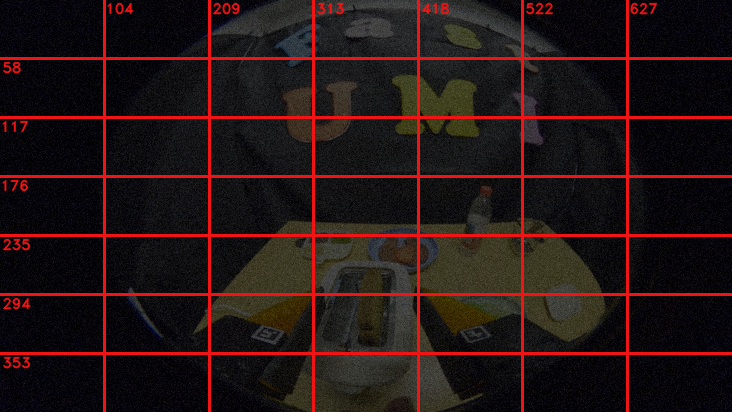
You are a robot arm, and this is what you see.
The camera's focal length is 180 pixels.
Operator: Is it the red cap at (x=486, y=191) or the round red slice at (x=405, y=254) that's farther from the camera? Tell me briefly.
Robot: the round red slice
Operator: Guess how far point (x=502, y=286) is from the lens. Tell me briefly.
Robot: 13.5in from the camera.
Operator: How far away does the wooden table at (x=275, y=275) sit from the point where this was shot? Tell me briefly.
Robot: Estimated at 17.3in.
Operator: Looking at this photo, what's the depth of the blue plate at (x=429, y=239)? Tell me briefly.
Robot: Around 22.3in.
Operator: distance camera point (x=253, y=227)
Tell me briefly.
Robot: 30.6in or so.
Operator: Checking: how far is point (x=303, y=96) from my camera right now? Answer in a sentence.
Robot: I'd say 24.1in.
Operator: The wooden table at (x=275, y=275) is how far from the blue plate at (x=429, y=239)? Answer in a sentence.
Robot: It comes to 19.2in.
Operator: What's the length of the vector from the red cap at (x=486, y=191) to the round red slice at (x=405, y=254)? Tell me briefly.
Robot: Best guess: 11.6in.
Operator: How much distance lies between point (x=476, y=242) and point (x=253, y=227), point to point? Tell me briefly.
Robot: Close to 37.4in.
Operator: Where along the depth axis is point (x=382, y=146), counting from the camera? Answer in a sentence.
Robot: It's 27.7in away.
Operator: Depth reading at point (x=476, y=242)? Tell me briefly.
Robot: Somewhere near 18.2in.
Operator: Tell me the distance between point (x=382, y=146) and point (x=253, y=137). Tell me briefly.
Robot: Just about 22.8in.
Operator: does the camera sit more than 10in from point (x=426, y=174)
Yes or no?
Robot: Yes
